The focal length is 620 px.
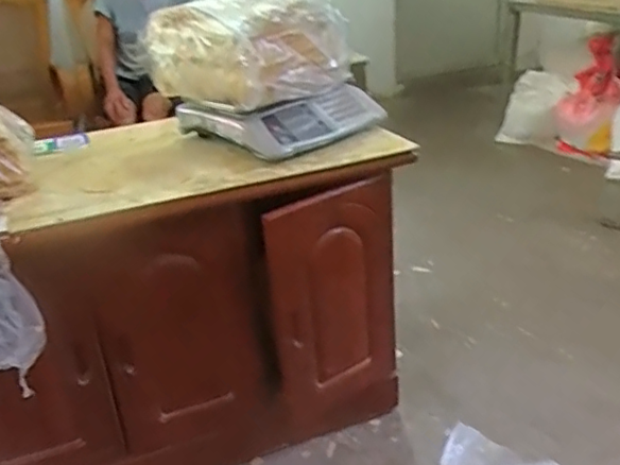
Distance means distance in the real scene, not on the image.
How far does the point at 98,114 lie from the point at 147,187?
180.3 cm

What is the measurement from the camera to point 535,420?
1.664m

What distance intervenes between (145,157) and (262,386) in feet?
1.843

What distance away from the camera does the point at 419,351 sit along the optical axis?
1745 mm

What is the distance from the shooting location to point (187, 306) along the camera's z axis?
1.219 meters

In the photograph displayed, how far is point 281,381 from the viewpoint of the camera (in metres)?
1.361

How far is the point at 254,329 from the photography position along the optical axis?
1.290 metres

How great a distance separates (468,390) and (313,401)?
0.430 meters

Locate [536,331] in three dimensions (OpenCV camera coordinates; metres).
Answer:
(0.704, 0.308, 1.957)

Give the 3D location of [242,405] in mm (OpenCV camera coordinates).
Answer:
(-146, 373, 1349)

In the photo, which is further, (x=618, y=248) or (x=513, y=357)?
(x=618, y=248)

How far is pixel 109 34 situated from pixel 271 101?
1783mm

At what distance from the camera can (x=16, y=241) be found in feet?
3.286

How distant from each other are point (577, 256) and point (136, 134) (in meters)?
1.463

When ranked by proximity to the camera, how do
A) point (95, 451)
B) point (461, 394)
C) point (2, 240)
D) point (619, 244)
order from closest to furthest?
1. point (2, 240)
2. point (95, 451)
3. point (461, 394)
4. point (619, 244)

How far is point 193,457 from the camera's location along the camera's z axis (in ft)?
4.463

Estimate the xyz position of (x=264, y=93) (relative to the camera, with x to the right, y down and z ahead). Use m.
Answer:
(-0.085, -0.260, 1.169)

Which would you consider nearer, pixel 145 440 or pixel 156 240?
pixel 156 240

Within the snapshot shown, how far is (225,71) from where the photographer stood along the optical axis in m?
1.156

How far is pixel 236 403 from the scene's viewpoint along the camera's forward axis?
1342mm

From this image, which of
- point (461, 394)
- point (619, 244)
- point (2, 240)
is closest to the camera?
point (2, 240)

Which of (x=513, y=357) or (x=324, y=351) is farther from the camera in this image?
(x=513, y=357)

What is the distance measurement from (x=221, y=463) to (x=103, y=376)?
360mm
